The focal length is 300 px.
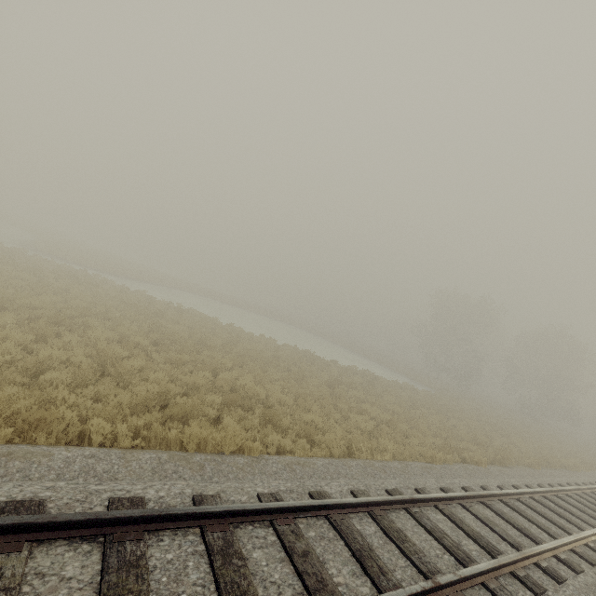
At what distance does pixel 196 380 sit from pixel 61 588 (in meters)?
6.47

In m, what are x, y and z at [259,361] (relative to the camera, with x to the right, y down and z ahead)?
(-1.89, 3.11, 14.55)

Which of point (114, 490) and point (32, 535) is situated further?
point (114, 490)

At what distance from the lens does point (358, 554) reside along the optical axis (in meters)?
4.38

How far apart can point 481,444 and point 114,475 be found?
15.4 metres

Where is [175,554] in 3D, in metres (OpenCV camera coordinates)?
(-1.41, 2.96, 3.43)

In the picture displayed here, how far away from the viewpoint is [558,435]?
30.8 meters

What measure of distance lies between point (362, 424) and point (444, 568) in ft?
20.9

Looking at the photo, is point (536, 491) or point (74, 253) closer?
point (536, 491)

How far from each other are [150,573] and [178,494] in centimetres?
122

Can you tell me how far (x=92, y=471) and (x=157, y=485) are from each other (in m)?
0.96

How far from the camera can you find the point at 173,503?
4.14m

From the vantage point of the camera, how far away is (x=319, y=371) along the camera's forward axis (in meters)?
18.9

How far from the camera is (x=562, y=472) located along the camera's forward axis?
15359mm

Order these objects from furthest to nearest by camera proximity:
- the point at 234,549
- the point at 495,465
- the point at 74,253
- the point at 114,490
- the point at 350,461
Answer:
the point at 74,253 > the point at 495,465 > the point at 350,461 > the point at 114,490 > the point at 234,549

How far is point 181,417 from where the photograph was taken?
7.73 meters

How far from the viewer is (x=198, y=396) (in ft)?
28.2

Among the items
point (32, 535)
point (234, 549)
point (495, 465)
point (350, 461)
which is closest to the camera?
point (32, 535)

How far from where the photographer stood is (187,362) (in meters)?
11.5

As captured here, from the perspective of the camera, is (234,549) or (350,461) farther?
(350,461)
